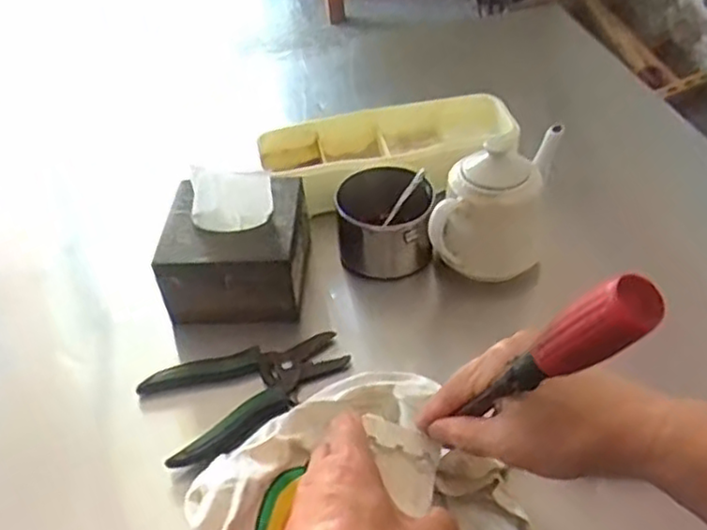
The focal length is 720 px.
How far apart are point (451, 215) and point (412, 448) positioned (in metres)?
0.239

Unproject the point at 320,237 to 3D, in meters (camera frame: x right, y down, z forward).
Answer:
(-0.034, -0.028, 0.726)

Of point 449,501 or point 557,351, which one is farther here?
point 449,501

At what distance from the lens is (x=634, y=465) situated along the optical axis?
0.365 m

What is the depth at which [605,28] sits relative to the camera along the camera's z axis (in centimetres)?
174.4

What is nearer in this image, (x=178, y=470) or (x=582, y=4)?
(x=178, y=470)

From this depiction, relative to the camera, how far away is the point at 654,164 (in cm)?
101.9

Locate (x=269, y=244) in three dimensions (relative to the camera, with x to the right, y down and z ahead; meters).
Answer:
(-0.071, -0.017, 0.611)

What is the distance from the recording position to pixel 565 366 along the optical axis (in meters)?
0.328

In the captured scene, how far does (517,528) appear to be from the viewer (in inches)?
18.25

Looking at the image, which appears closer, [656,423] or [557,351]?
[557,351]

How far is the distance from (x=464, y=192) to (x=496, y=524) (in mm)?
278

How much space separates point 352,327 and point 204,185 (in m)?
0.212

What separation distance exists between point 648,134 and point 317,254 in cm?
55.1

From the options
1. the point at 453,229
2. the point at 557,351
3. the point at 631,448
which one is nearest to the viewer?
the point at 557,351

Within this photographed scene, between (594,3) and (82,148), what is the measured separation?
4.174 ft

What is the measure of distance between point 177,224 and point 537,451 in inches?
15.02

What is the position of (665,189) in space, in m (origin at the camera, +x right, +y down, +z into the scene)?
(0.439, -0.106, 1.015)

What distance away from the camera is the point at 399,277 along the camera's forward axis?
2.250ft

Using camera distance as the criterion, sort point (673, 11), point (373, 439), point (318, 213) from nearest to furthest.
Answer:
point (373, 439) < point (318, 213) < point (673, 11)

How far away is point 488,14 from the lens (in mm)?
1918

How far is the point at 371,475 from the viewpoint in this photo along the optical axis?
41.6cm

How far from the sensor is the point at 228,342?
64.2 cm
